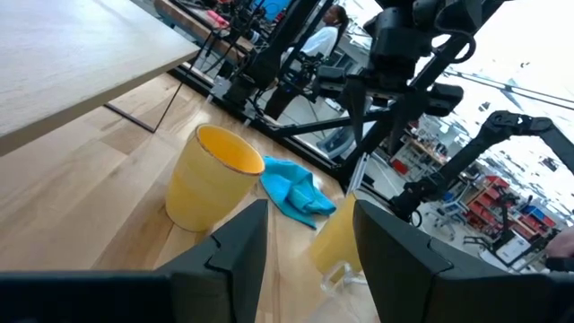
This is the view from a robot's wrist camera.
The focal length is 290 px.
Question: Does reaching the yellow mug at (x=220, y=166) mean moving the hand left or right? Tell me briefly.
Answer: Hmm, left.

Question: tcp to the yellow mug at (x=220, y=166) along the approach axis, how far
No need to be exact. Tell me briefly.
Answer: 0.17m forward.

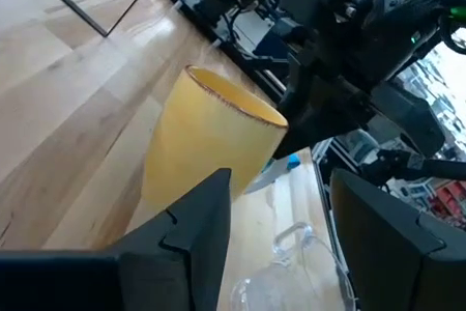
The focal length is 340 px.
Question: Does reaching the yellow mug at (x=220, y=129) mean moving the hand left or right? Tell me briefly.
Answer: Hmm, left.

Question: tcp to the yellow mug at (x=220, y=129) along the approach axis, how far
No need to be exact. Tell me briefly.
Answer: 0.10m forward.

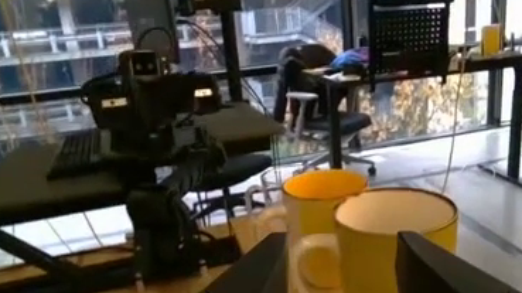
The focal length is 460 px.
Question: Does reaching the yellow mug at (x=382, y=213) mean moving the hand left or right? Tell me briefly.
Answer: Hmm, right.

Question: tcp to the handle at (x=321, y=241) along the approach axis, how far
No need to be exact. Tell me briefly.
Answer: 0.21m forward.

